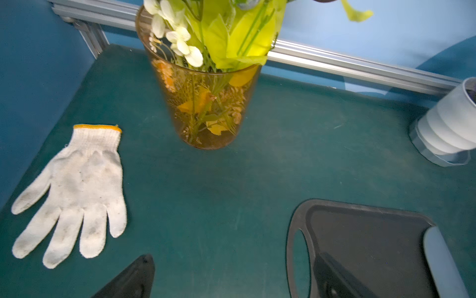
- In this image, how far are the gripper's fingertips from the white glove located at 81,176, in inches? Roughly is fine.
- approximately 11 inches
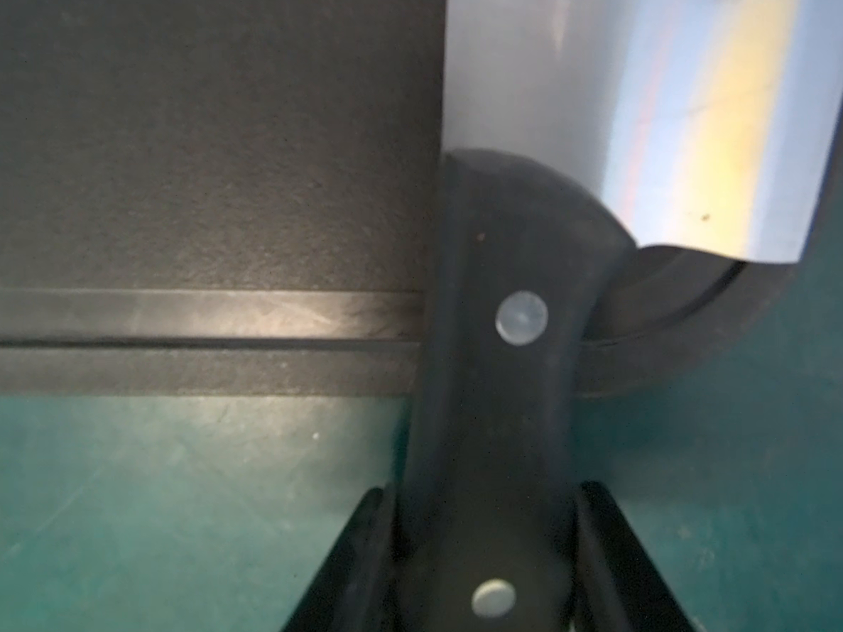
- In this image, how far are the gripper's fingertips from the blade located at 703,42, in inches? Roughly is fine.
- approximately 4 inches
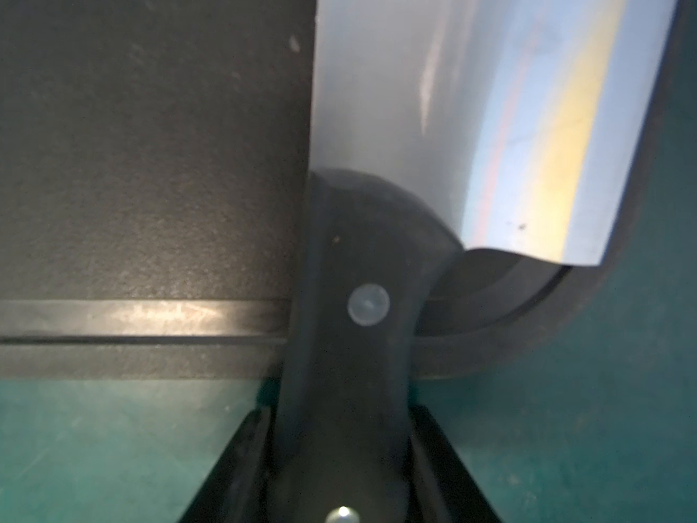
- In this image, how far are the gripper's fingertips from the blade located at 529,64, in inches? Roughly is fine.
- approximately 4 inches
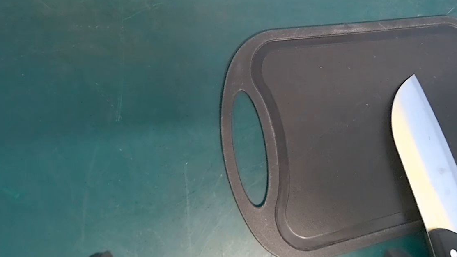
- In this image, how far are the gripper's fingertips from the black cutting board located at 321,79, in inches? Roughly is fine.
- approximately 8 inches
